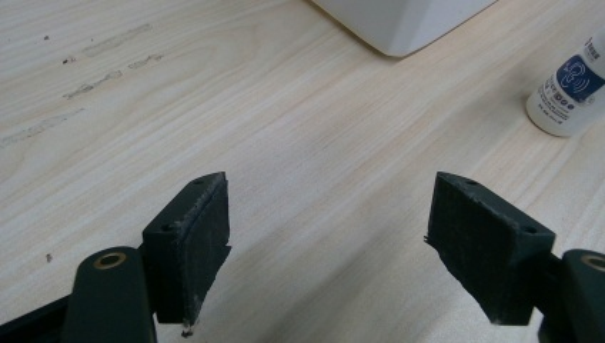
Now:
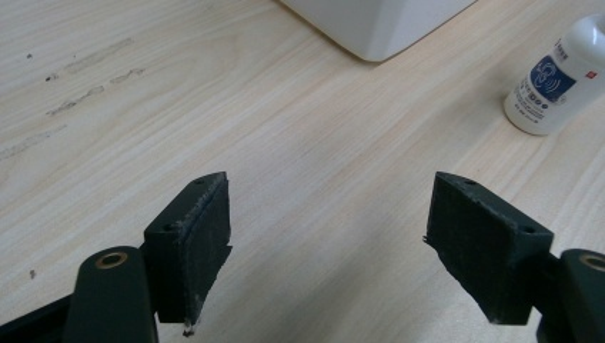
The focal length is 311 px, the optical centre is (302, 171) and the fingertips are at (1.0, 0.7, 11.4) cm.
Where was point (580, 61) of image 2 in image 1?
out of view
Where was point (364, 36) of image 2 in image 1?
[388, 30]
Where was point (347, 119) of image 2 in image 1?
[368, 113]
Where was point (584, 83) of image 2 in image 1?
out of view
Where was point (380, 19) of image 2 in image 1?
[407, 12]
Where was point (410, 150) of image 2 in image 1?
[431, 147]
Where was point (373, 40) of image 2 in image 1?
[396, 35]
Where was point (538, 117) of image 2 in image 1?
[563, 118]
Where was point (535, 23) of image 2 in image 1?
[557, 24]
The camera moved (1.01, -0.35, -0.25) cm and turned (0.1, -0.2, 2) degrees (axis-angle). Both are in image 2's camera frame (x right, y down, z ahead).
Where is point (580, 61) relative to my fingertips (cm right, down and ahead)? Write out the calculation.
Match in image 1: out of view, so can't triangulate
Estimated depth ~ 13.0 cm
Right of the camera = (x - centre x) * depth / focal length = (580 - 302) * 13.0 / 311 = 11.6 cm
Down from the camera = (y - centre y) * depth / focal length = (61 - 171) * 13.0 / 311 = -4.6 cm
Offset = (right, down, depth) - fingertips = (11.6, -4.6, 13.0) - (1.0, 0.7, 11.4) = (10.6, -5.3, 1.6) cm
Between the fingers? no
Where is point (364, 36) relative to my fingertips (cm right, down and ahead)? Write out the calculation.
Match in image 1: (388, 30)
Lens distortion: small
With the camera's turn undone = (388, 30) rotated by (-0.1, 0.2, -2) degrees = (384, 28)
Shift in x = 384 - 364 = 20 px
Pixels from centre = 384 - 302 = 82 px
Depth = (focal length * move right - pixels from centre * move ahead) / shift = (311 * 1.01 - 82 * (-0.25)) / 20 = (314.11 - (-20.5)) / 20 = 334.61 / 20 = 16.7 cm
Right of the camera = (x - centre x) * depth / focal length = (364 - 302) * 16.7 / 311 = 3.3 cm
Down from the camera = (y - centre y) * depth / focal length = (36 - 171) * 16.7 / 311 = -7.2 cm
Offset = (right, down, depth) - fingertips = (3.3, -7.2, 16.7) - (1.0, 0.7, 11.4) = (2.3, -7.9, 5.3) cm
Between the fingers? no
